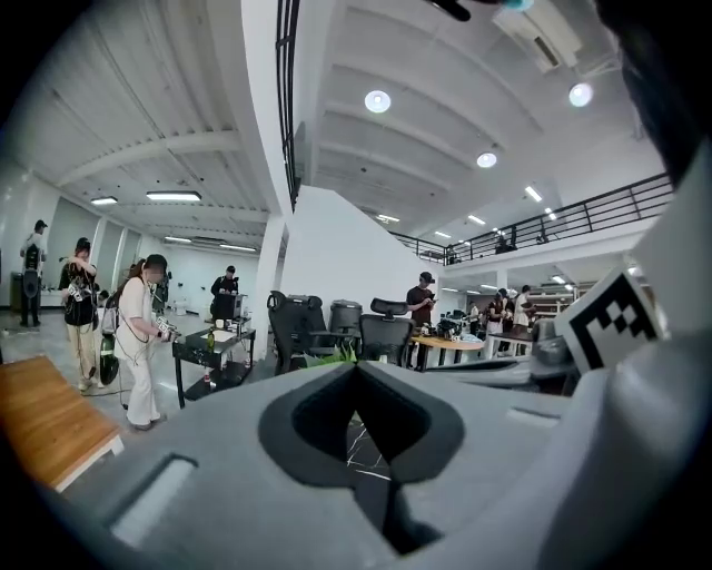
For the surface at (294, 272) versus the surface at (243, 275), the deeper object is the surface at (243, 275).
Comparing how far the surface at (288, 144) and the surface at (211, 206) are from the camera, the nearer is the surface at (288, 144).
In terms of distance to the camera, between the surface at (270, 277) and the surface at (443, 360) the larger belongs to the surface at (270, 277).
Measured point to point, the surface at (294, 272) and the surface at (304, 130) are 3.79 metres apart.
The estimated depth of the surface at (304, 130) from the camera is 3.44 metres.
From the surface at (270, 277) to the surface at (443, 360) it is 2.98 metres.
